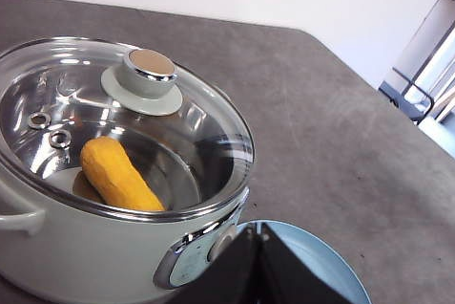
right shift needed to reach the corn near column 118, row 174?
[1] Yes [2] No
2
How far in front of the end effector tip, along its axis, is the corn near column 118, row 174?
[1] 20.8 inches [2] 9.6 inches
2
